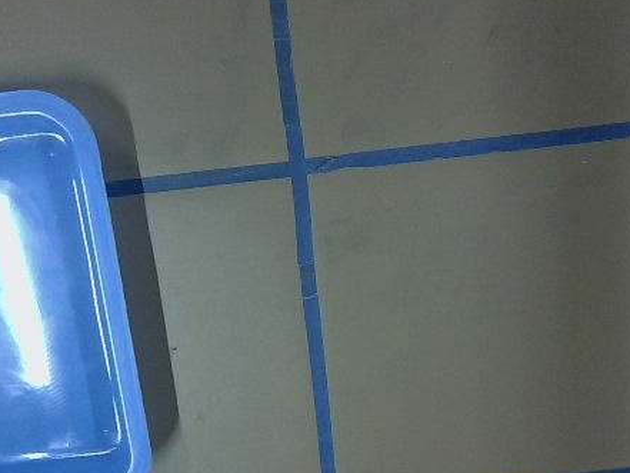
Q: distance from camera to the tray @ <52, 385>? Answer in cm.
A: 44
Q: Camera distance of point <523, 186>? Answer in cm.
A: 42
Q: camera to point <435, 136> distance pls
Answer in cm.
A: 42
Q: distance camera point <89, 347>
Answer in cm.
A: 43
Q: How far away does point <290, 443> sit from the point where this was shot? Answer in cm.
A: 45
Q: Work out how far point <376, 87> is from the camera's viewpoint. Answer in cm.
A: 41
